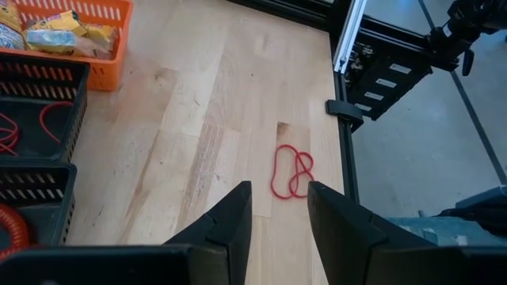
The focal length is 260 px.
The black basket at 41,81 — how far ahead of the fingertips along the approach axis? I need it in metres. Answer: 0.165 m ahead.
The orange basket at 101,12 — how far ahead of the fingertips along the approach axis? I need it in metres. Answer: 0.252 m ahead.
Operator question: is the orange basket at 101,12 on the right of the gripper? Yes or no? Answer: no
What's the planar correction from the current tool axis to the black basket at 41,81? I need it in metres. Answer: To center the black basket at 41,81 on the tool axis, the gripper moves 0.227 m left and 0.028 m up.
